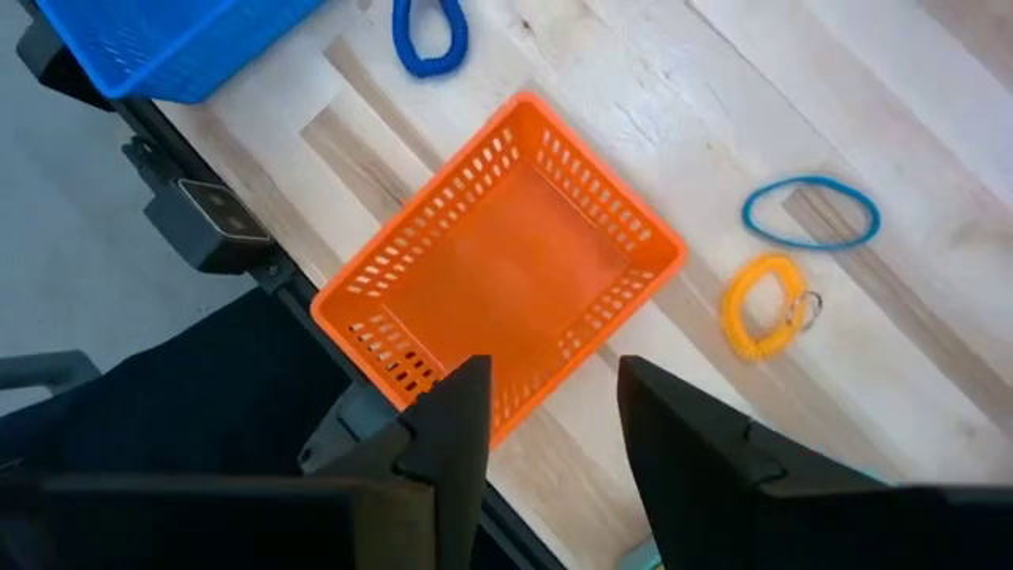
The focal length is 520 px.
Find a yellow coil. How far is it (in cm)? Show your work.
Position in the image: (754, 349)
Edges: (744, 266), (785, 348)
Apparent span = sqrt((785 - 744)**2 + (348 - 266)**2) = 92 px
True span ~ 5.1 cm
Distance = focal length * true span / apparent span = 520 * 5.1 / 92 = 28.8 cm
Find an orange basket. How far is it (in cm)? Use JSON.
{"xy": [523, 255], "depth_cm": 30.2}
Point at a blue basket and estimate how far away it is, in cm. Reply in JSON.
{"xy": [201, 30], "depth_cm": 25.9}
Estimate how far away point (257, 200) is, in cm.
31.6
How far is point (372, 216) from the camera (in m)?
0.310
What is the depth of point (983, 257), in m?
0.284
